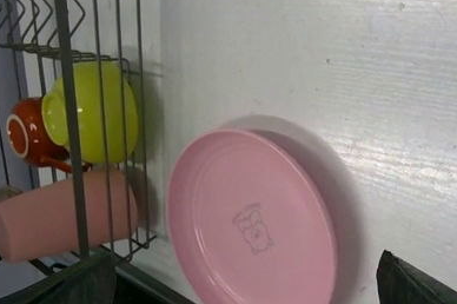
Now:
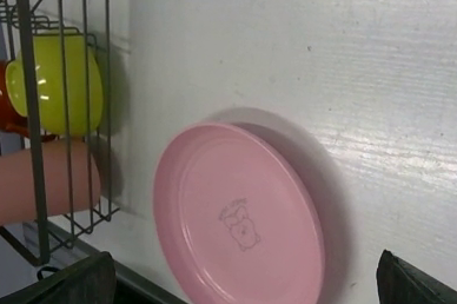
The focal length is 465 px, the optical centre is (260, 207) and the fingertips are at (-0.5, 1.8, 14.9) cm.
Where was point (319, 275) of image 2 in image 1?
[331, 278]
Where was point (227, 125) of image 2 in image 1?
[243, 131]
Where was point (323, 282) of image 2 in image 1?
[334, 285]
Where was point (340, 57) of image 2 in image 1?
[358, 70]
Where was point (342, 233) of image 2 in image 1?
[354, 239]
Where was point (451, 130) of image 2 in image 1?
out of view
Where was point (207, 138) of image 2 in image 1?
[222, 144]
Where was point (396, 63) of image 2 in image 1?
[412, 77]
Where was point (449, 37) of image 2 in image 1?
out of view
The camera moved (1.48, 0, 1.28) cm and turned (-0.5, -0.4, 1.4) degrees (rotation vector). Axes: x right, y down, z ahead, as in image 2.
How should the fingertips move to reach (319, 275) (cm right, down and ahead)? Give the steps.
In image 1: (331, 278)
Lens distortion: small
Corrected for the turn = (331, 278) rotated by (0.5, 0.4, -1.4) degrees = (336, 272)
Disparity in x = 336 - 319 = 17 px
Pixels from centre = 336 - 260 = 76 px
Depth = (focal length * move right - pixels from centre * move ahead) / disparity = (465 * 1.48 - 76 * 1.28) / 17 = (688.2 - 97.28) / 17 = 590.92 / 17 = 34.8 cm
Right of the camera = (x - centre x) * depth / focal length = (319 - 260) * 34.8 / 465 = 4.4 cm
Down from the camera = (y - centre y) * depth / focal length = (275 - 207) * 34.8 / 465 = 5.1 cm
Offset = (right, down, depth) - fingertips = (4.4, 5.1, 34.8) - (-0.5, 1.8, 14.9) = (4.9, 3.3, 19.9) cm
Would the fingertips close on that exact spot? no
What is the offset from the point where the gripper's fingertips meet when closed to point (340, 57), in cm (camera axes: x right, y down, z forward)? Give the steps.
In image 1: (358, 70)
Lens distortion: small
Corrected for the turn = (358, 70) rotated by (0.5, 0.4, -1.4) degrees = (358, 63)
Disparity in x = 358 - 340 = 18 px
Pixels from centre = 358 - 260 = 98 px
Depth = (focal length * move right - pixels from centre * move ahead) / disparity = (465 * 1.48 - 98 * 1.28) / 18 = (688.2 - 125.44) / 18 = 562.76 / 18 = 31.3 cm
Right of the camera ≈ 5.5 cm
Down from the camera ≈ -10.2 cm
Offset = (right, down, depth) - fingertips = (5.5, -10.2, 31.3) - (-0.5, 1.8, 14.9) = (6.0, -12.0, 16.4) cm
Would the fingertips close on that exact spot? no
